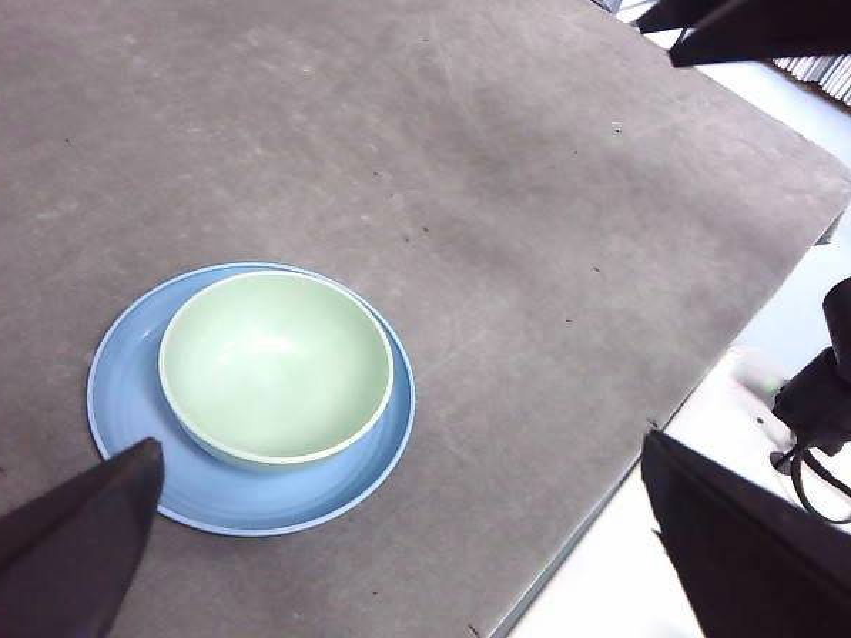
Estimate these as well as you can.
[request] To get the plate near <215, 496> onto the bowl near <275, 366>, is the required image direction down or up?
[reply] Up.
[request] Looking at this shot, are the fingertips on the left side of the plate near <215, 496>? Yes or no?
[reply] No.
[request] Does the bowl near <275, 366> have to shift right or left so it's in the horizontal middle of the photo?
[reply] Right.
